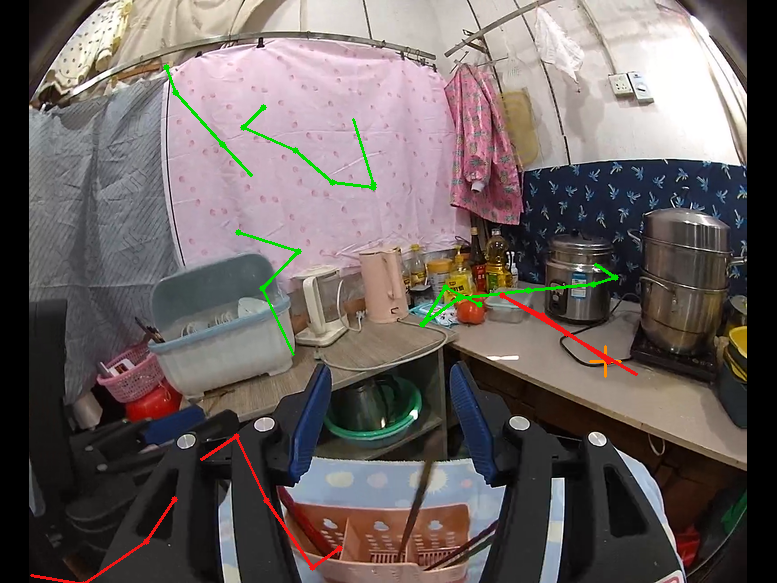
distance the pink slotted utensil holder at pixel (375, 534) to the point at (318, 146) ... 102.2cm.
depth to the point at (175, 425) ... 13.6cm.
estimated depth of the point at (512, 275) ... 105.8cm.
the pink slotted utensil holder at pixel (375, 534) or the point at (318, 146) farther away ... The point at (318, 146).
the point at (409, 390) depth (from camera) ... 91.8cm.
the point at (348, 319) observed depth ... 100.3cm.
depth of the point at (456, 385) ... 11.0cm.
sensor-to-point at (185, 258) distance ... 69.3cm.
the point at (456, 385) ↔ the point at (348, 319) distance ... 91.1cm.
